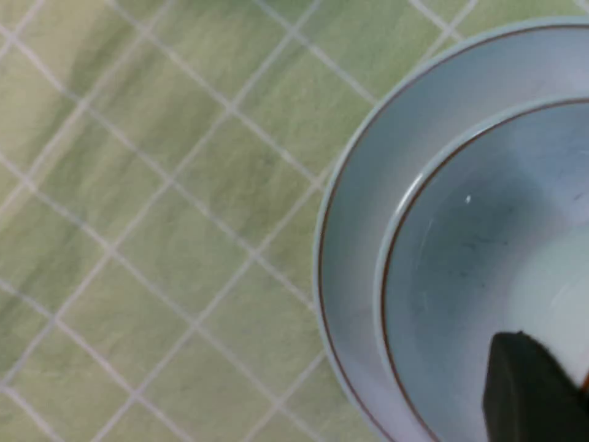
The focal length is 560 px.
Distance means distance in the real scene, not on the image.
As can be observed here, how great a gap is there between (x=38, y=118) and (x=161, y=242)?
76mm

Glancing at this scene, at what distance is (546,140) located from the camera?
189 mm

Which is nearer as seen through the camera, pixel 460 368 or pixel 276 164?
pixel 460 368

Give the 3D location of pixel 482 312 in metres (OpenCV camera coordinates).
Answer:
(0.072, 0.035, 0.207)

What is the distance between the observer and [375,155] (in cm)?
21.1

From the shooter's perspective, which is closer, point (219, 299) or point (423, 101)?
point (423, 101)

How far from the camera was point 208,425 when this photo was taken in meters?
0.241

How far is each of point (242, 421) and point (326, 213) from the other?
98 millimetres

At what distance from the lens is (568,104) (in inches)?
7.12

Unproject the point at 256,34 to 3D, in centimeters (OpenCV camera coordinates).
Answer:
(-1.5, -7.7, 23.6)

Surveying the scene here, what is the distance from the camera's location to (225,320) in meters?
0.239

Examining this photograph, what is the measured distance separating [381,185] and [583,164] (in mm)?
73

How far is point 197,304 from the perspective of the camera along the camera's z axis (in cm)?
24.1

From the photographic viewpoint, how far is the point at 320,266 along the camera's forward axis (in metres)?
0.212

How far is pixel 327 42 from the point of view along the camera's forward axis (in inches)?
9.05

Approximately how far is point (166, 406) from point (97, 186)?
0.325ft

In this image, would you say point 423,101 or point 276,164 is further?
point 276,164

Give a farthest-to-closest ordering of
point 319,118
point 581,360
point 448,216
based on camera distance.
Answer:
point 319,118
point 448,216
point 581,360

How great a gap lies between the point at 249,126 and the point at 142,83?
0.050 m

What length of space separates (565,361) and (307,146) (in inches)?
5.79

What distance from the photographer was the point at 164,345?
245mm

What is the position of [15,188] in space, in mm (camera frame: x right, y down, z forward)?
(-121, -14, 256)

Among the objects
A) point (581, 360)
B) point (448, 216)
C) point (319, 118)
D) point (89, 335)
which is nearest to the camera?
point (581, 360)
